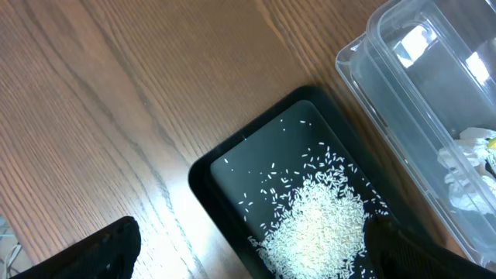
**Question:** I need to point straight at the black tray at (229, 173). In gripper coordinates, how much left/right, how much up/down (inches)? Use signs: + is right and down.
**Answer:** (-1.0, 4.3)

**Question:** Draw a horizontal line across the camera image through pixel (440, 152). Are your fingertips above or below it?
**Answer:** below

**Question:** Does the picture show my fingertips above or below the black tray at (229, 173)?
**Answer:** below

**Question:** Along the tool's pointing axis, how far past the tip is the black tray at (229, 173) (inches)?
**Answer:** 7.9

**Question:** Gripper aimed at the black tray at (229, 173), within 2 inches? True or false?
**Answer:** false

